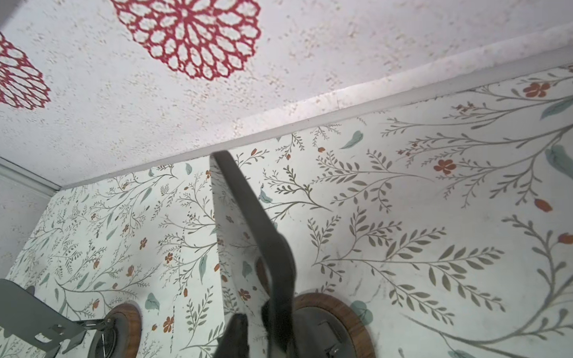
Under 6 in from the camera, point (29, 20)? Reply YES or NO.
NO.
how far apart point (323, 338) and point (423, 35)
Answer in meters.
0.282 m.
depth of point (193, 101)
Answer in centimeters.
39.8 cm.
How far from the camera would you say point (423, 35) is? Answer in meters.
0.279 m.
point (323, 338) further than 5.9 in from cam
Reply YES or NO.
YES.
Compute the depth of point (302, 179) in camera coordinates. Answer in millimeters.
310 mm.
